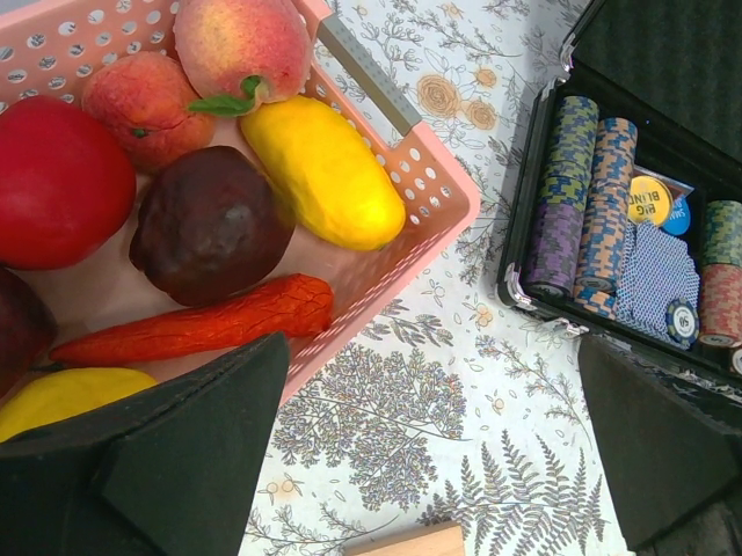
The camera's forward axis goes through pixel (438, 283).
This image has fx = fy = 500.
**Question:** position of the dark plum wrt camera, x forward, y left, z up, units cm?
**Answer:** (24.5, 11.2, 2.8)

**Question:** Please state where the orange carrot is relative to the camera as three numbers (x, y, z) in cm, using axes x forward, y left, z up.
**Answer:** (27.1, 13.0, -2.3)

